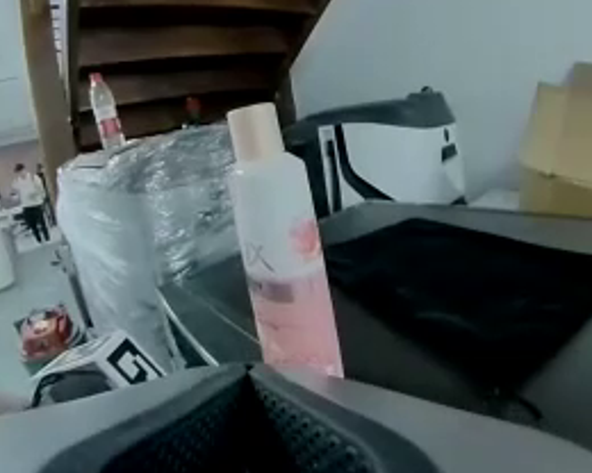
Which object lies further away from the lens, pixel (303, 3) or pixel (370, 346)?

Pixel (303, 3).

Along the viewing direction, how far away is pixel (543, 239)?

Roughly 43.2 centimeters.

how far away is pixel (60, 144) from the camera in this shot

Roughly 132.4 centimeters.

What's the front-to-back distance from pixel (101, 98) to pixel (358, 133), relative to the camera?

Roughly 30.7 centimeters.

How far does pixel (319, 251) lie from the point of view of this shot?

Roughly 21.3 centimeters.

